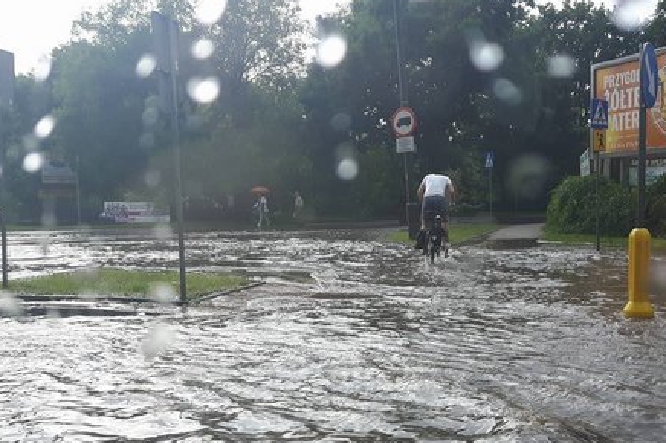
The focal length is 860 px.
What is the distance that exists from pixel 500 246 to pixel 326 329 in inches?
544

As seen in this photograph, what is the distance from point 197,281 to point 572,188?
1632 cm

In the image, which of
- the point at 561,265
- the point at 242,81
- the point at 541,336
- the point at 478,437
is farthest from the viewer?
the point at 242,81

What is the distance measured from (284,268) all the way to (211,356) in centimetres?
908

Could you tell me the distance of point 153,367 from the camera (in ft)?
21.7

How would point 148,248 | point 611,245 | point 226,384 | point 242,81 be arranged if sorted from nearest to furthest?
point 226,384 < point 611,245 < point 148,248 < point 242,81

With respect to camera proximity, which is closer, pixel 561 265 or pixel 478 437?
pixel 478 437

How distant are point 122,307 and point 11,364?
3.27 m

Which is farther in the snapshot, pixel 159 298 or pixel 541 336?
pixel 159 298

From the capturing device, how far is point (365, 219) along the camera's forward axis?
5078 centimetres

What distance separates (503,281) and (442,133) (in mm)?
33317

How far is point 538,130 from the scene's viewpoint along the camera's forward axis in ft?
170

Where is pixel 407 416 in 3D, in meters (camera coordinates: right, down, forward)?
(0.42, 1.12, 4.86)

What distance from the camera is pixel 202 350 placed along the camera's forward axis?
23.9 feet

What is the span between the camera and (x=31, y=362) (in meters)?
6.95

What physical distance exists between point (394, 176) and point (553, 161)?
11117mm

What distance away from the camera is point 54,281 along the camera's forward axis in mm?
12859

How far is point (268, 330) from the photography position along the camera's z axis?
27.3ft

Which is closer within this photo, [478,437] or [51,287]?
[478,437]

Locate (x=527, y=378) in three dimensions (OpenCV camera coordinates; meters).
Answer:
(1.33, 1.07, 5.75)

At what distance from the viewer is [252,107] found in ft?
190

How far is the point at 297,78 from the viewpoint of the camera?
59354mm

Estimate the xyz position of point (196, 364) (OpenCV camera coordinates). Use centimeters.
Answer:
(-105, 111, 667)
